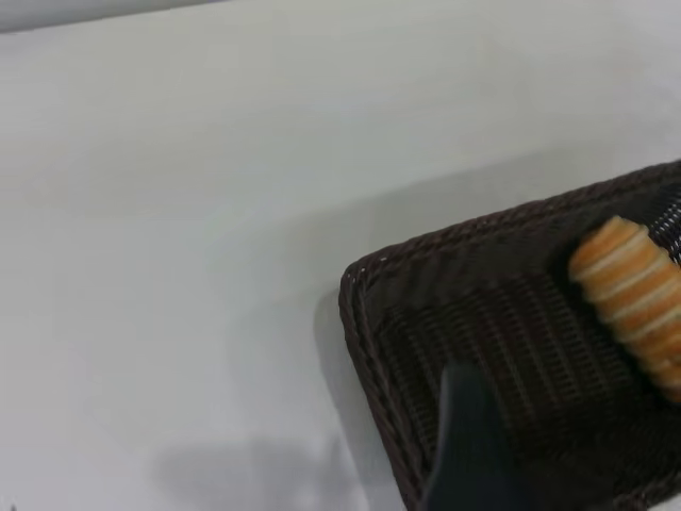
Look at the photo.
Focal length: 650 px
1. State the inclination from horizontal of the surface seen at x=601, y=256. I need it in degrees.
38°
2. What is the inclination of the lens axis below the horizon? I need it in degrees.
70°
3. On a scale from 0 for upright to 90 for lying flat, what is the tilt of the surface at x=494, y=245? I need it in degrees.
8°
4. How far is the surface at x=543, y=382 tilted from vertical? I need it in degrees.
89°
